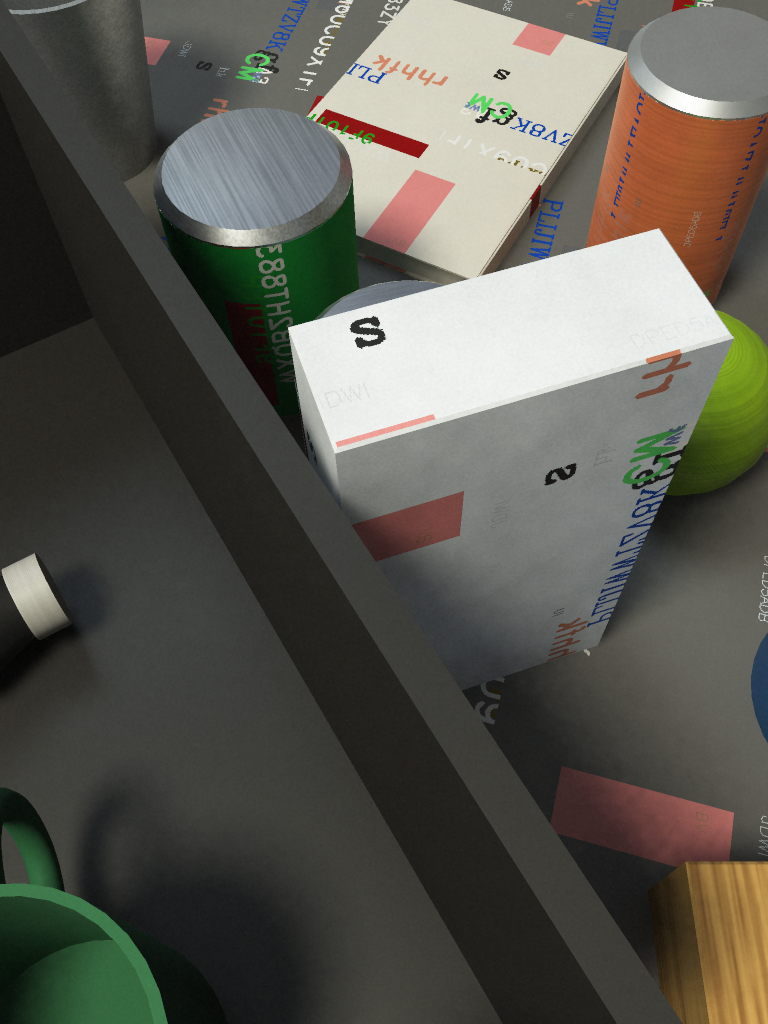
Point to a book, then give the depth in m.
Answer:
[461, 132], 0.505 m

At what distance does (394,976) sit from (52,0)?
0.475 meters

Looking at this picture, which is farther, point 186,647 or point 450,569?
point 186,647

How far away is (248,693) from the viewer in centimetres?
36.4

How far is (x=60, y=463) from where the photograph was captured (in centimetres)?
41.8

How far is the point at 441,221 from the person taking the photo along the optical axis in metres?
0.473

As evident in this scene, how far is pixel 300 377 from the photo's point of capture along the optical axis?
0.745 ft

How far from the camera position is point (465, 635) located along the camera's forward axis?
318mm

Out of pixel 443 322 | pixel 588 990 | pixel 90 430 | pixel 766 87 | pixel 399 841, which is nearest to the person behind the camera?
pixel 588 990

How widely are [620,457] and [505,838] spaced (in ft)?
0.364

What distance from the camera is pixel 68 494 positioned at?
410mm

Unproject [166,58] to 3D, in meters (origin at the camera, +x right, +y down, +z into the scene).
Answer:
(-0.128, -0.266, 0.565)

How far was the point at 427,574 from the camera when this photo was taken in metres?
0.269

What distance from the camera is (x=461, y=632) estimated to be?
315mm

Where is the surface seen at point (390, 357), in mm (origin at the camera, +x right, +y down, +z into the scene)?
(1, -35, 216)

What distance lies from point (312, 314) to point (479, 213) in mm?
141

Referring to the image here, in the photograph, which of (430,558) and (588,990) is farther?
(430,558)

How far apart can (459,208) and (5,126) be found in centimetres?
21.3

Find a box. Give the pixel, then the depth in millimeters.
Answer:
(512, 440), 223 millimeters
